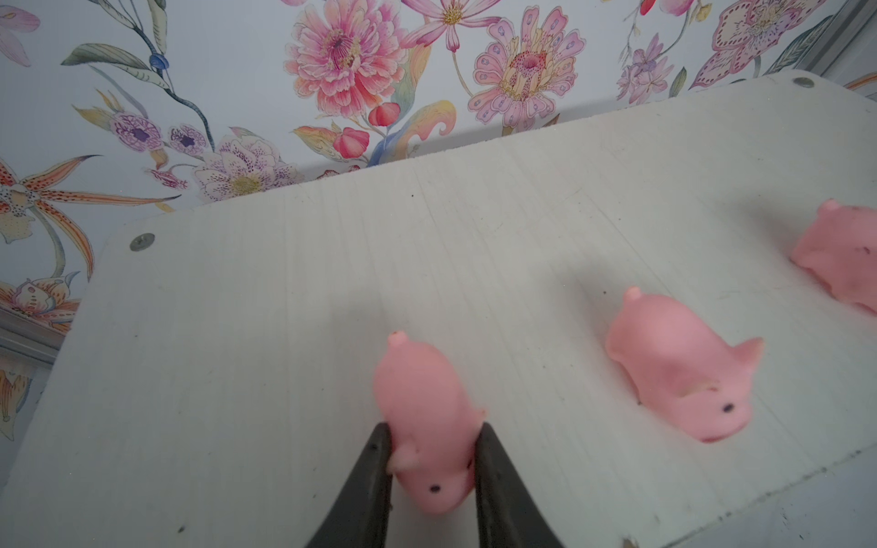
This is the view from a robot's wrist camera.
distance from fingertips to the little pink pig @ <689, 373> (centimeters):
8.2
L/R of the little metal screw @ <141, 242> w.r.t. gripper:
left
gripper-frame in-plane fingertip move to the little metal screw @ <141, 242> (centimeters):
15.8 left, then 2.3 up
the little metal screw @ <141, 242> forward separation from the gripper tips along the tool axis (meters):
0.096
